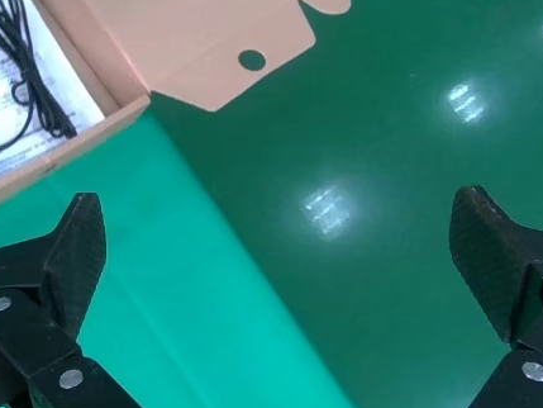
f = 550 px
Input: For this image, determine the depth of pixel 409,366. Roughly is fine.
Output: 55 cm
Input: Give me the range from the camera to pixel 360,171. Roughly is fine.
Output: 57 cm
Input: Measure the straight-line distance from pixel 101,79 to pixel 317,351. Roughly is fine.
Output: 31 cm
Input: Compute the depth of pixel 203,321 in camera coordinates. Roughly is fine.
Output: 46 cm
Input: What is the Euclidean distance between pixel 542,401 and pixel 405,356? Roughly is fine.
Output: 49 cm
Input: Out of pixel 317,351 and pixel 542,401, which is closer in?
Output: Pixel 542,401
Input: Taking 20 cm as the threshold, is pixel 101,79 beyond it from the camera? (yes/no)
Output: Yes
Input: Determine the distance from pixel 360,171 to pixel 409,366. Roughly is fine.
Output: 20 cm
